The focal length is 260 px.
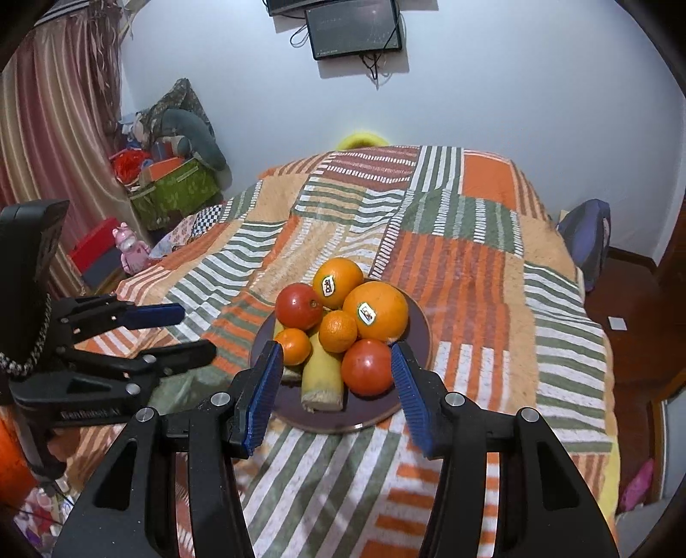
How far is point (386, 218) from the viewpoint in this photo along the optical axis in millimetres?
414

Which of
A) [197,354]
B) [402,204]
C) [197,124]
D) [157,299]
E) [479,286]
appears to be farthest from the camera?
[197,124]

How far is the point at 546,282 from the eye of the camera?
0.301 meters

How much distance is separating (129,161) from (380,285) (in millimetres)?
1778

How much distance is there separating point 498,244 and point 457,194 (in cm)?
13.5

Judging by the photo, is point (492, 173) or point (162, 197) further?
point (162, 197)

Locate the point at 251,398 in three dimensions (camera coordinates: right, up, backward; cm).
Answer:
(-2.7, -3.7, -7.7)

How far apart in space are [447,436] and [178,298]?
42.6 cm

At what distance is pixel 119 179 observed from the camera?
1.162 meters

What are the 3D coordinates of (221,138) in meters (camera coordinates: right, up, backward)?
(-0.695, 0.892, -1.342)

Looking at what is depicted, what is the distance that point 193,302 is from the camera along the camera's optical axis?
381 mm

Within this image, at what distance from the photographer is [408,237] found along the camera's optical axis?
38.8 cm

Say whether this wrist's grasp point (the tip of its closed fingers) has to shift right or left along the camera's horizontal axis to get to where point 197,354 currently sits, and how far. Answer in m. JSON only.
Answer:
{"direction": "left", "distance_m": 0.087}

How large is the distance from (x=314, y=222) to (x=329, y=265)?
0.204 meters

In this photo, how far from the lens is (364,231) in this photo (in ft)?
1.426

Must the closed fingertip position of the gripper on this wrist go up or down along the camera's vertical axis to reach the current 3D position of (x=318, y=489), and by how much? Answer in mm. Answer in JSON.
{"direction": "down", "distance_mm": 129}

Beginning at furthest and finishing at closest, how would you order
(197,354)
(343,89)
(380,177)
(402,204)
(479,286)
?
1. (343,89)
2. (380,177)
3. (402,204)
4. (479,286)
5. (197,354)

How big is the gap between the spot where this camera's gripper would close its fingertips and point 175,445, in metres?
0.087

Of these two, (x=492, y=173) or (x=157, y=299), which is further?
(x=492, y=173)

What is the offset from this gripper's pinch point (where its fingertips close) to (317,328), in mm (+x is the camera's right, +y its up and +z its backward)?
(-19, -7, -135)

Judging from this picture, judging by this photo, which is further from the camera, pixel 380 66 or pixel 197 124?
pixel 197 124

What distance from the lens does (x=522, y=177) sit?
0.450m

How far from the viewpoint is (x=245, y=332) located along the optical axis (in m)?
0.318

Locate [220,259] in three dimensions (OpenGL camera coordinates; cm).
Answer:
(-20.9, 4.6, -45.2)

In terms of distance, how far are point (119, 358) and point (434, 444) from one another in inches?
5.91

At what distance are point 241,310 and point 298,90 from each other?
121.8cm

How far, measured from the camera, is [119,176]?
1.151 m
